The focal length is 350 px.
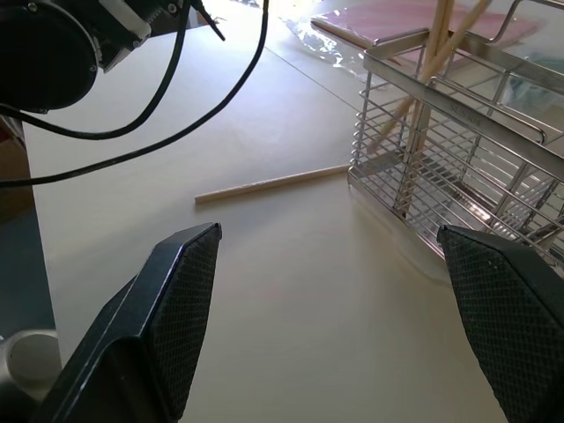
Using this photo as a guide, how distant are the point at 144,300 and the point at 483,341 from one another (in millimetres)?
73

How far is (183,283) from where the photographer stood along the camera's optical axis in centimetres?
7.0

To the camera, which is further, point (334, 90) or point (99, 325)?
point (334, 90)

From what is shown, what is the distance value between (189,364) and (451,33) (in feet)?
0.995

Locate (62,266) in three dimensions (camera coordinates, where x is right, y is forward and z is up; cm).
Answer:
(-18.8, 30.1, -4.8)

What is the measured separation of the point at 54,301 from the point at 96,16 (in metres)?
0.216

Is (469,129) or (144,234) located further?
(144,234)

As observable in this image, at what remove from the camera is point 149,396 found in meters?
0.061

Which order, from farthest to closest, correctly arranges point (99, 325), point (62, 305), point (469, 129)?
1. point (62, 305)
2. point (469, 129)
3. point (99, 325)

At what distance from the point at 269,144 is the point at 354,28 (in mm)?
370

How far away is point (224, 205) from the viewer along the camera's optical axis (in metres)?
0.344

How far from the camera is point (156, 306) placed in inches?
2.40

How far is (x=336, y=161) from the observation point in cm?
39.0

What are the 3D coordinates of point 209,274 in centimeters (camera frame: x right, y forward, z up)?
(-1.8, 9.0, -1.6)

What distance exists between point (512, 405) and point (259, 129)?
0.402m

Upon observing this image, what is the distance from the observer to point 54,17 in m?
0.189

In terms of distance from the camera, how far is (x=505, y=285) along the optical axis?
0.229 feet

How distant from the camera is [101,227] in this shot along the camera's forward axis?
0.329m

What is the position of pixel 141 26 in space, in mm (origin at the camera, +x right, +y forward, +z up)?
(-92, 232, 125)

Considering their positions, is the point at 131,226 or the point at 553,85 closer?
the point at 553,85

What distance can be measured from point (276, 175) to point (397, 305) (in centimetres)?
18.1

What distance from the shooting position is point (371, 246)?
30.5 centimetres

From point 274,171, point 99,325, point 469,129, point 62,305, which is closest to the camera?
point 99,325
